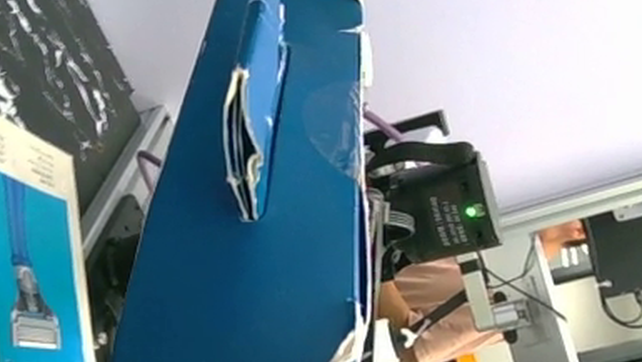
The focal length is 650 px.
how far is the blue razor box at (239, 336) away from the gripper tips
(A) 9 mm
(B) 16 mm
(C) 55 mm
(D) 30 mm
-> C
